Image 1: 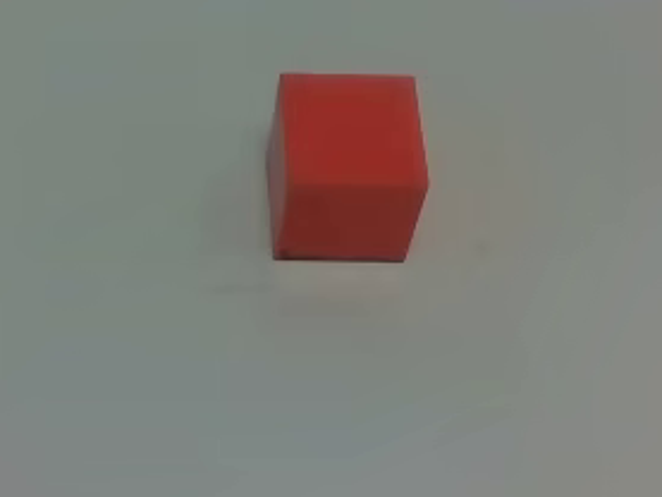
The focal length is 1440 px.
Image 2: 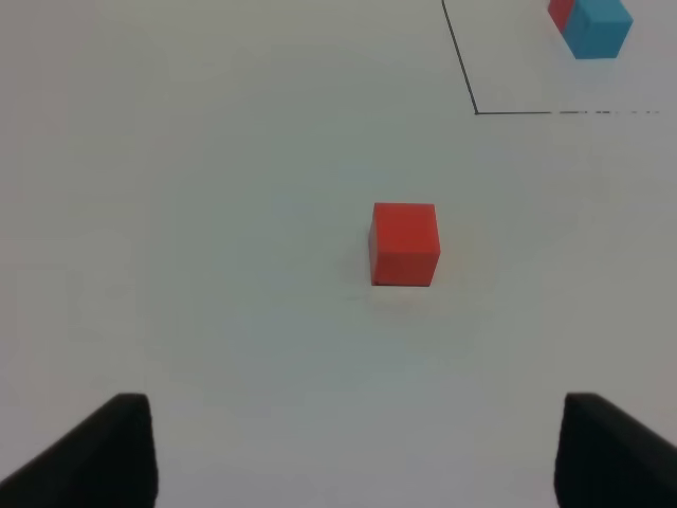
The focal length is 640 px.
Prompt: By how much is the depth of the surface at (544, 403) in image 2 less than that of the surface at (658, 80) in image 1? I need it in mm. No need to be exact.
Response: 107 mm

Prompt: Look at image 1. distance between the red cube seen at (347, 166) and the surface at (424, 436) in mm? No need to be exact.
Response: About 72 mm

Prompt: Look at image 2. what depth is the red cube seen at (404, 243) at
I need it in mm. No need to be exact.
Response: About 373 mm

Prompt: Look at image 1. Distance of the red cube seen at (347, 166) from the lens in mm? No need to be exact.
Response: About 374 mm

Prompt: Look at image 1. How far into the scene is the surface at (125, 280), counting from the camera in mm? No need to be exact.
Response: About 393 mm

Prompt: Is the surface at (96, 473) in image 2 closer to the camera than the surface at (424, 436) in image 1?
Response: Yes

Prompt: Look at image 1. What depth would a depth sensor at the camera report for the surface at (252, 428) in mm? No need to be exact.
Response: About 371 mm

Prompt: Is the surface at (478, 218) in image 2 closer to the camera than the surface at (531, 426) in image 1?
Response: No

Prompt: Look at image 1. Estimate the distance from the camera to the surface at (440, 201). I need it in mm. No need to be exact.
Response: About 427 mm

